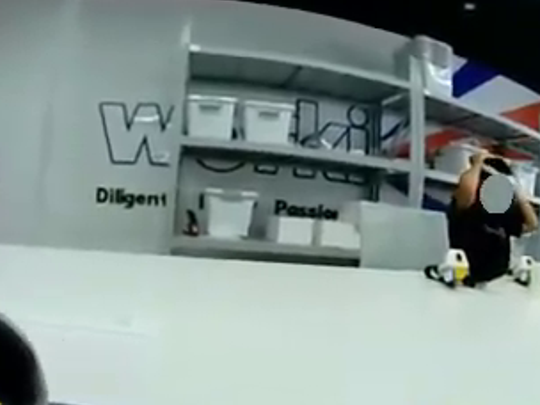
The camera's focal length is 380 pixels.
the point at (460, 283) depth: 91 cm.
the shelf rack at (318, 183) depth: 281 cm.
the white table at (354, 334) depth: 43 cm.
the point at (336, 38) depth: 290 cm.
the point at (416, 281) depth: 92 cm.
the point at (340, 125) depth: 287 cm.
